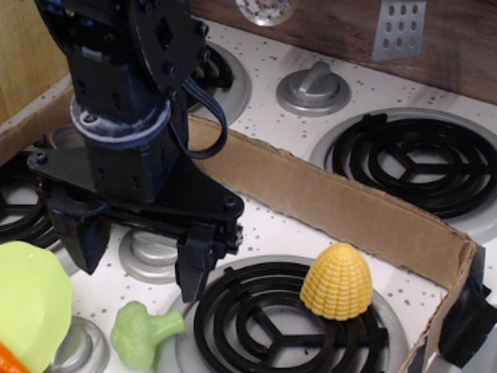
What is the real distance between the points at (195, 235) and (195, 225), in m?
0.005
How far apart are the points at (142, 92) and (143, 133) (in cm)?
1.6
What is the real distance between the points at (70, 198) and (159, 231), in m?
0.04
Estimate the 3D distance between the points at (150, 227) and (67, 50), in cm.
10.1
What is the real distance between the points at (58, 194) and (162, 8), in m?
0.12
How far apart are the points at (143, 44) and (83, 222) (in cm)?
12.8
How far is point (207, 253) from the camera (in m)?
0.36
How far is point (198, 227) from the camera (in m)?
0.36
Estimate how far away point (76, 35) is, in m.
0.30
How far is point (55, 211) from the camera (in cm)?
37.4
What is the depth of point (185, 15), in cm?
29.5
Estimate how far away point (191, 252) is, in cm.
35.9
